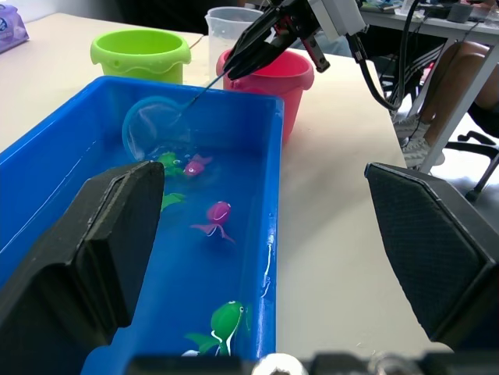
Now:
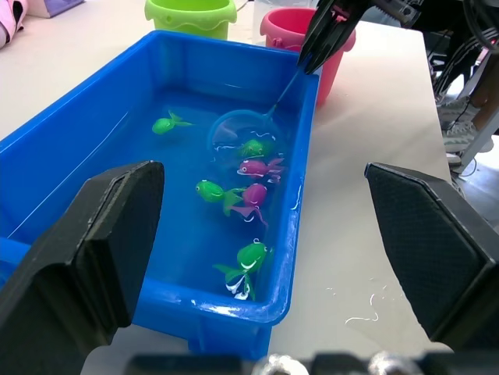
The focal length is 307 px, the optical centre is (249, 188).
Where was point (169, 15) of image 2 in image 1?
[117, 59]
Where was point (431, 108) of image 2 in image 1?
[393, 137]
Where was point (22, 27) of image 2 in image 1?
out of view
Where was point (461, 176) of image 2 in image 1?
hidden
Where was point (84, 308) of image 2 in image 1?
on the gripper
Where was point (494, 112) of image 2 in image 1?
[442, 127]
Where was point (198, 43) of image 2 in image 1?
[150, 88]
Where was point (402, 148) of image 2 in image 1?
hidden
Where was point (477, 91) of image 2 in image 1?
[426, 109]
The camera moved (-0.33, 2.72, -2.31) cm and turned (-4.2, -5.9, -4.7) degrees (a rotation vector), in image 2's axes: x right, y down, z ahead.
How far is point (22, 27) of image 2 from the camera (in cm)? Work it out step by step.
Match in image 1: out of view, so can't triangulate
Depth by eye ≈ 50.5 cm
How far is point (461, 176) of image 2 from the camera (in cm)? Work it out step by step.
Match in image 1: hidden, so can't triangulate
Depth by eye ≈ 129.7 cm
